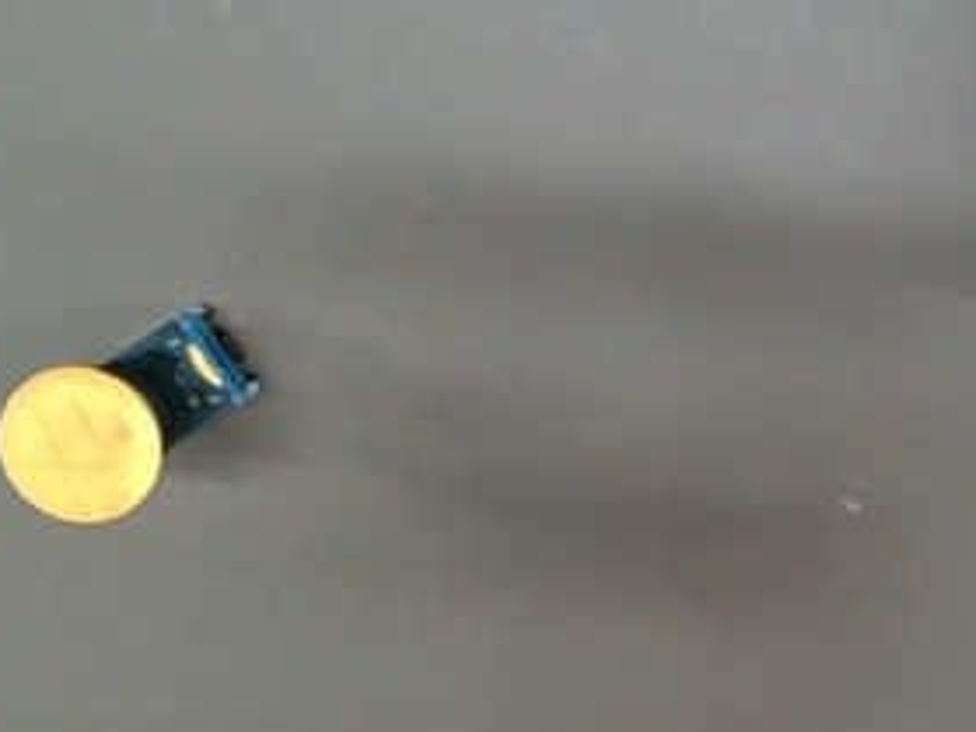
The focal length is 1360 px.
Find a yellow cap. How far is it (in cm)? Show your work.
Pixel: (75, 439)
Opposite edges: (80, 369), (80, 520)
Apparent size = 520 - 369 = 151 px
Physical size: about 3.7 cm
Depth = focal length * physical size / apparent size = 1360 * 3.7 / 151 = 33.3 cm
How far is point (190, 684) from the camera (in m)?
0.419
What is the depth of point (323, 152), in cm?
38.2
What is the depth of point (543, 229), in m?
0.387
